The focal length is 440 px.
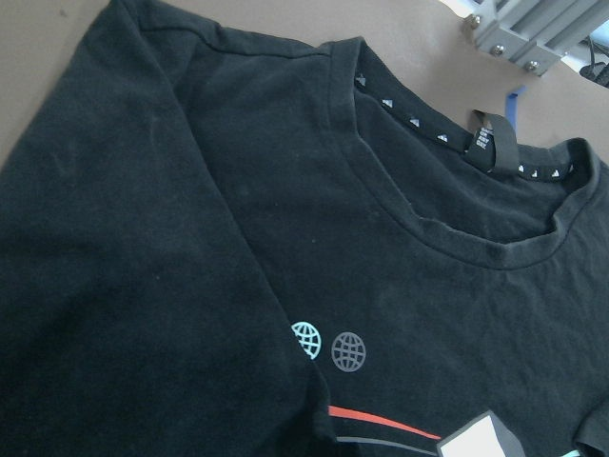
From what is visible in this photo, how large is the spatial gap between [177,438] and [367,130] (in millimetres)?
182

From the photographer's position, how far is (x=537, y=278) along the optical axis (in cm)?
26.2

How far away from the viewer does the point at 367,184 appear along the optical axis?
23.7cm

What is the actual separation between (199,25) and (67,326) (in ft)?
0.542

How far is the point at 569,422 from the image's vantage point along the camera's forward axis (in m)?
0.238

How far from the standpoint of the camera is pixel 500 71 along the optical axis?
0.322m

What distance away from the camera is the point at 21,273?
0.160 meters

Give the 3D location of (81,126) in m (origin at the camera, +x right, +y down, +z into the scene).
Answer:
(-0.097, -0.046, 0.192)

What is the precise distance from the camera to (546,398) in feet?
0.779

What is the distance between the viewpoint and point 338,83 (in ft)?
0.823

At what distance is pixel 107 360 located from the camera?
0.530 ft

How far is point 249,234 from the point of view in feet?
0.669

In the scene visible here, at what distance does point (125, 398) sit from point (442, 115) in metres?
0.235

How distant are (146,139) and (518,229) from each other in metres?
0.218

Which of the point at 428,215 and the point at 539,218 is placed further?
the point at 539,218

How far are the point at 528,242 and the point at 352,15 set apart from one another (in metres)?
0.180

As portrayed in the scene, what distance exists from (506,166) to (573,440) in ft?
0.518

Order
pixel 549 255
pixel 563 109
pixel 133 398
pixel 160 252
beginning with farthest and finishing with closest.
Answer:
pixel 563 109 > pixel 549 255 > pixel 160 252 > pixel 133 398

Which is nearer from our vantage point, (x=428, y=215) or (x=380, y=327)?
(x=380, y=327)

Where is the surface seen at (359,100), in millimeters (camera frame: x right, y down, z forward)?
(32, -76, 259)

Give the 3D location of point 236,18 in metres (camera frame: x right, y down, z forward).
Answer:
(-0.039, -0.120, 0.250)

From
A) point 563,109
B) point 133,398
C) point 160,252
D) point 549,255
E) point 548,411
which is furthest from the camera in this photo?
point 563,109

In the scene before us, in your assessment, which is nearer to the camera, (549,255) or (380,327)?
(380,327)
